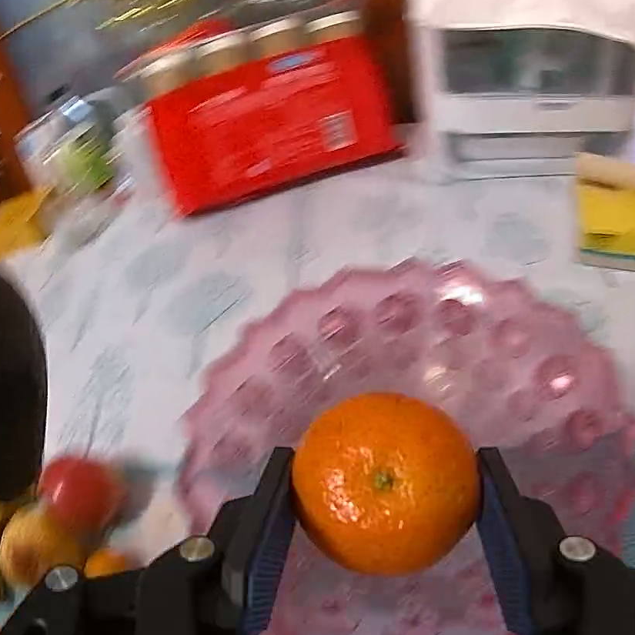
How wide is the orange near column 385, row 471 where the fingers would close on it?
1.6 inches
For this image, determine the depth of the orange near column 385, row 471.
3.7 inches
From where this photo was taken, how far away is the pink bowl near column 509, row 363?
12.6 inches
